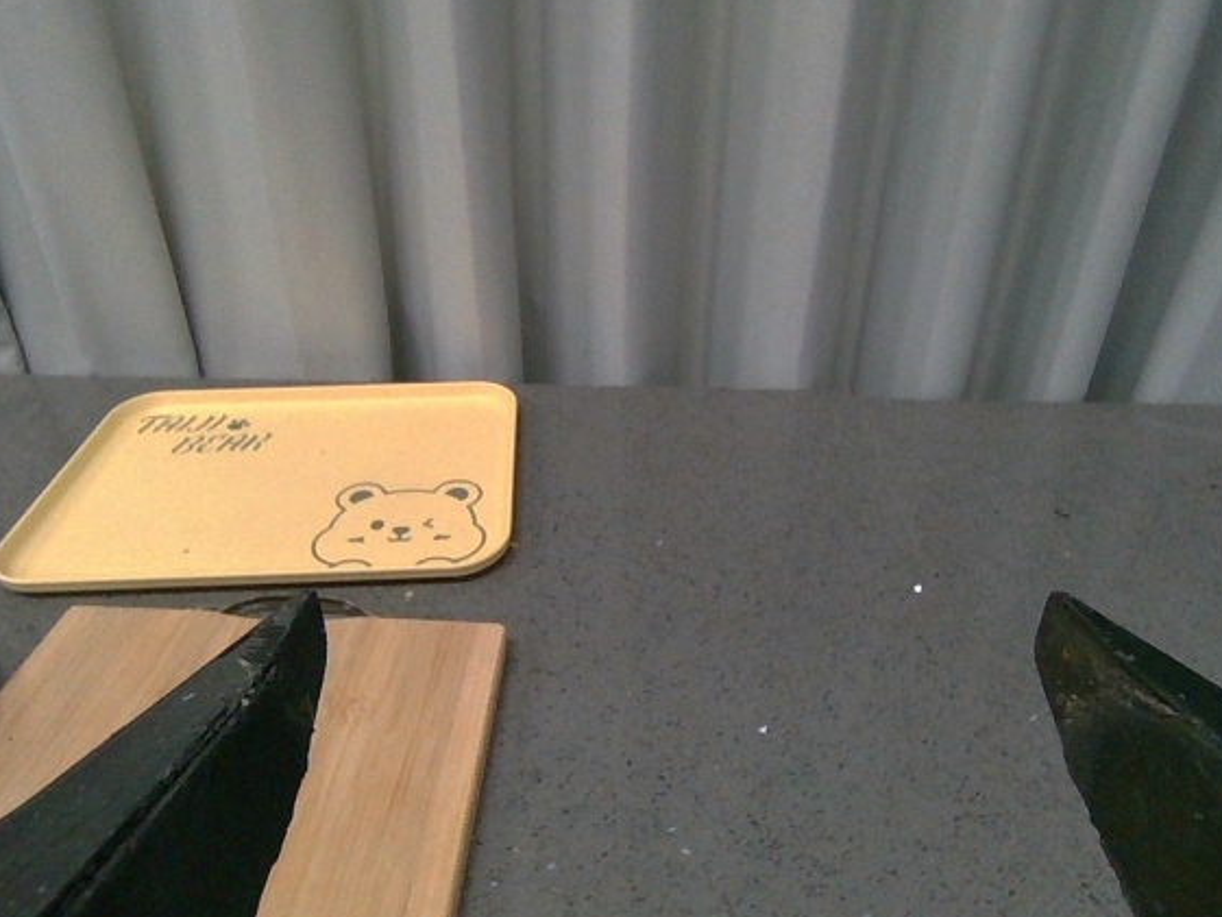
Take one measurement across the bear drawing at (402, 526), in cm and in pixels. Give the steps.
Physical size: about 9.7 cm
Endpoints: (330, 526), (480, 526)
Size in pixels = 480 - 330 = 150 px
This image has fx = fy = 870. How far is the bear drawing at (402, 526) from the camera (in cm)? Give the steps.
Distance = focal length * physical size / size in pixels = 870 * 9.7 / 150 = 56.3 cm
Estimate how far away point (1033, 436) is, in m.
0.654
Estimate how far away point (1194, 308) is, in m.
0.658
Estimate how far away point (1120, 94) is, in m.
0.597
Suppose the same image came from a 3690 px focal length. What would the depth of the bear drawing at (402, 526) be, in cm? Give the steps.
Distance = focal length * physical size / size in pixels = 3690 * 9.7 / 150 = 238.6 cm
